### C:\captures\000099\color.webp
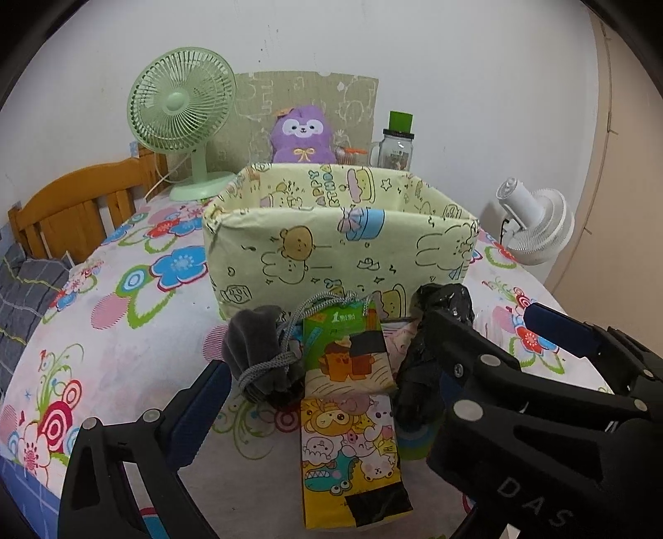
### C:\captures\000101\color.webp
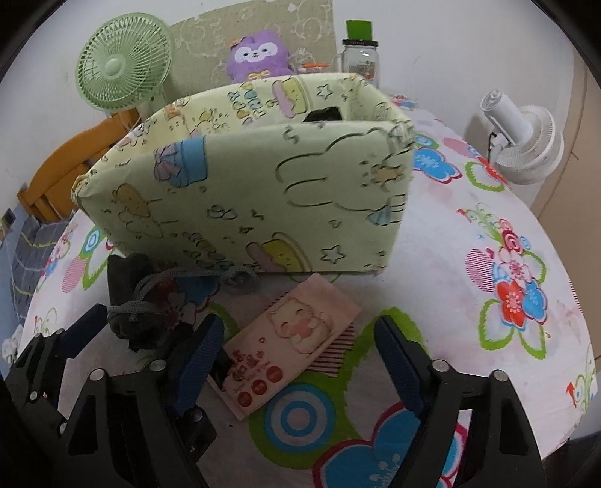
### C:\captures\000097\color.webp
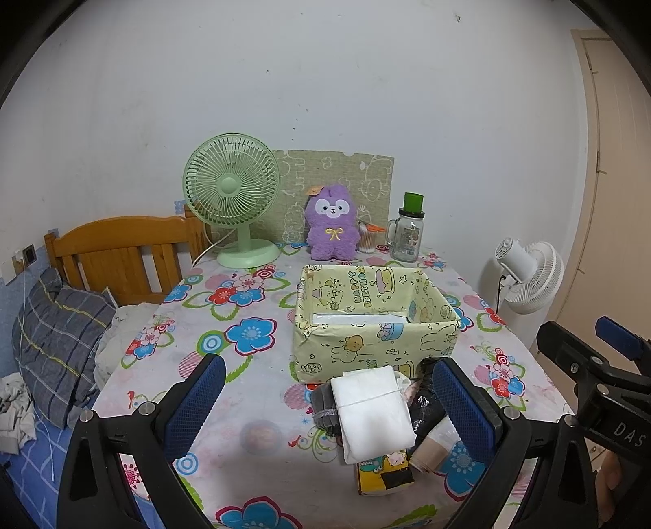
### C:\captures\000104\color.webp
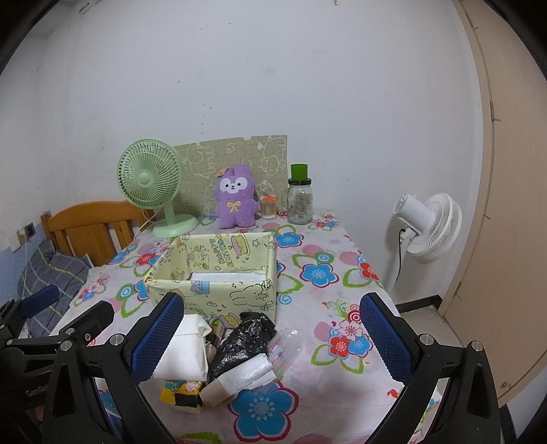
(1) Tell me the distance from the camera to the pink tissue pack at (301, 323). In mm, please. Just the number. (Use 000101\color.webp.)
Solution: 124
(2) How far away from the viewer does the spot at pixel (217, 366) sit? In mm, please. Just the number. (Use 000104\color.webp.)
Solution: 222
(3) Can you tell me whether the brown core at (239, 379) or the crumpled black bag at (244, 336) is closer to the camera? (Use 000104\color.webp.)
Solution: brown core
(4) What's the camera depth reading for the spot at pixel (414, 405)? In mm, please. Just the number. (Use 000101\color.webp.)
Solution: 63
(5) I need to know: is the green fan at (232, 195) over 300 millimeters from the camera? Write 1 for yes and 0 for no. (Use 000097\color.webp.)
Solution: 1
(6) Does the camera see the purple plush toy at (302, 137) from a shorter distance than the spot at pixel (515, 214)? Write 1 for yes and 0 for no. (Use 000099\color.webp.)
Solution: 1
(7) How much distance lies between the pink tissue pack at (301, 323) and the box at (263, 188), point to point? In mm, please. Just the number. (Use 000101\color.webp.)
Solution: 74
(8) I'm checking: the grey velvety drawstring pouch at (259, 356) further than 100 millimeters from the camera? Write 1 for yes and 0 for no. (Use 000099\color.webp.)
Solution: 1
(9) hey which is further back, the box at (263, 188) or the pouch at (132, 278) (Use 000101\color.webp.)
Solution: pouch
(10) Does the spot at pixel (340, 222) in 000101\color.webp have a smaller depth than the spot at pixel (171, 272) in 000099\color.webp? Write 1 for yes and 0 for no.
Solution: 1
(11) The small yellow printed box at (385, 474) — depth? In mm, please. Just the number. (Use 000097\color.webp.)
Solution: 177
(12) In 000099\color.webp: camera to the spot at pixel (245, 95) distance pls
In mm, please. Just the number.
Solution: 474
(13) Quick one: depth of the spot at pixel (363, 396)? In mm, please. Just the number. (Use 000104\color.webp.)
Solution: 188
